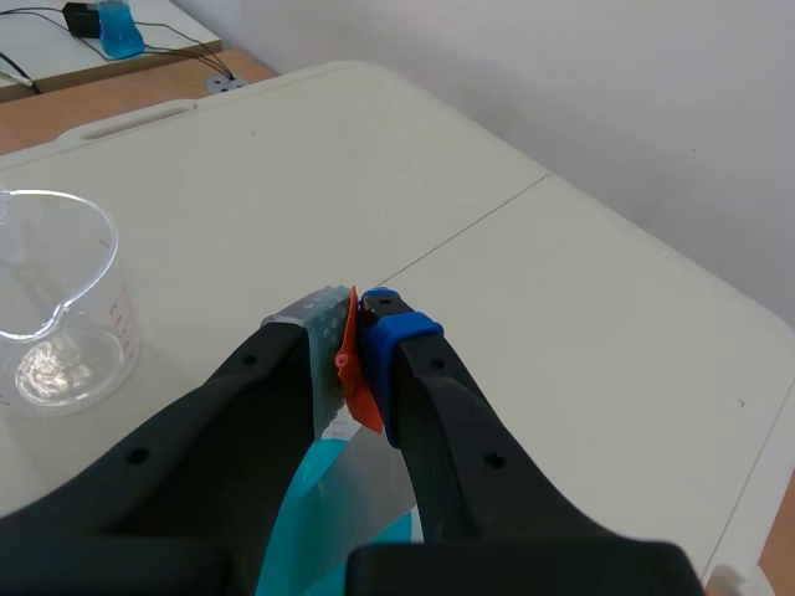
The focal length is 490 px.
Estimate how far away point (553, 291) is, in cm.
36.8
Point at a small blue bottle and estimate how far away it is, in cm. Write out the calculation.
Location: (119, 36)
Edges: (101, 30), (134, 26)
Size in pixels = √((134 - 101)² + (30 - 26)²) = 33 px
Actual size ≈ 5.5 cm
Distance = focal length × actual size / size in pixels = 490 × 5.5 / 33 = 81.7 cm
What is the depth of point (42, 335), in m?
0.191
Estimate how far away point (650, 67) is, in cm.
48.9
